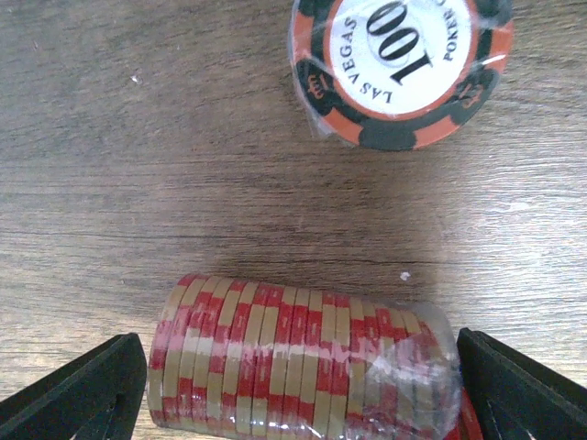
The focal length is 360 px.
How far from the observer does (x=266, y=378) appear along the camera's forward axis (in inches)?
3.04

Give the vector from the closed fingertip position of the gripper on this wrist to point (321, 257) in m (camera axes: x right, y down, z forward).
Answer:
(0.007, -0.025, 0.011)

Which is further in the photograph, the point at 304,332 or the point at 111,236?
the point at 111,236

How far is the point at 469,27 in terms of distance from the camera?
6.4 cm

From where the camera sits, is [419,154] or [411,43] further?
[419,154]

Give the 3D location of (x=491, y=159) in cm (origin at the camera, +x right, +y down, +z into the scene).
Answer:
(5.0, -1.7, 9.3)

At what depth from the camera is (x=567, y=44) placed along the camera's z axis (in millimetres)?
83

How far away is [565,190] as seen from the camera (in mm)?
93

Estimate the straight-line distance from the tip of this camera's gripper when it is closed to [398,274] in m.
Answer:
0.037

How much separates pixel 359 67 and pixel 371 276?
0.199 feet

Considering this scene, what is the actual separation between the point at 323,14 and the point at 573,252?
0.298 feet

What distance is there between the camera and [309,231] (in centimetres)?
10.4

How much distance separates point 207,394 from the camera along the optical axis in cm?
7.8

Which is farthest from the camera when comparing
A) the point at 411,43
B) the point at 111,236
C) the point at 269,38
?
the point at 111,236

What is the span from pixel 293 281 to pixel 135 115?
0.217 ft

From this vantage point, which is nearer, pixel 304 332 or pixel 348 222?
pixel 304 332

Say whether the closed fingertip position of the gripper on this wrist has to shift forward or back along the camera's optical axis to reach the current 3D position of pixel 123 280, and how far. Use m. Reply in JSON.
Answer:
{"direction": "forward", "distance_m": 0.022}

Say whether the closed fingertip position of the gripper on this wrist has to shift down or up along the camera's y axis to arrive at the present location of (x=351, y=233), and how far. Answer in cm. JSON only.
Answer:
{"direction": "up", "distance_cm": 3.2}

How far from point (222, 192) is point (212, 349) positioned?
4.4cm

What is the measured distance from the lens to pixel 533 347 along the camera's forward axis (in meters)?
0.108

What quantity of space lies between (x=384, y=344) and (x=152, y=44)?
3.72 inches

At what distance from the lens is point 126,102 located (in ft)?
0.325

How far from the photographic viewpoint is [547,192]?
0.307 ft

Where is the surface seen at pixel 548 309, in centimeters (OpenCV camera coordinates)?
(7.3, 2.5, 10.4)

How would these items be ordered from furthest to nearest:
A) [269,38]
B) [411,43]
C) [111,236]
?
1. [111,236]
2. [269,38]
3. [411,43]

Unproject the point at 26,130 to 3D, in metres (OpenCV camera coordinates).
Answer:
(-0.080, -0.027, 0.105)

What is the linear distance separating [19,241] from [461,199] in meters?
0.138
